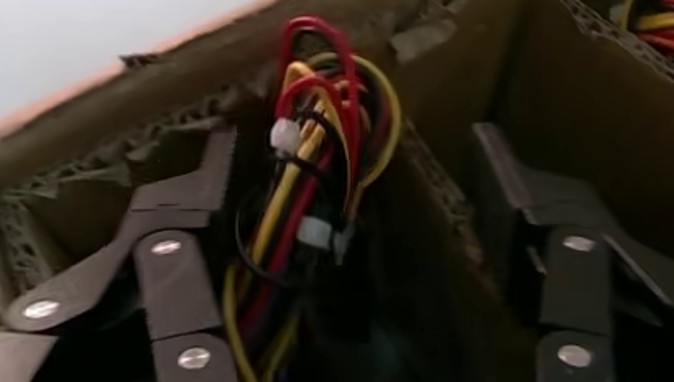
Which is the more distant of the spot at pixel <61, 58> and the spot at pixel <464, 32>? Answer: spot at pixel <61, 58>
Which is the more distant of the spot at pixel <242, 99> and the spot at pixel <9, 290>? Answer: spot at pixel <242, 99>
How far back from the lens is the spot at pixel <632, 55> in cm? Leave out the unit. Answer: 18.9
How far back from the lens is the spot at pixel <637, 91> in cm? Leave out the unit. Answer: 19.4
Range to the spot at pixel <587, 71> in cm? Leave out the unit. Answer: 20.5
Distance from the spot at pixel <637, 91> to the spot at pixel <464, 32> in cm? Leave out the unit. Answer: 5.0
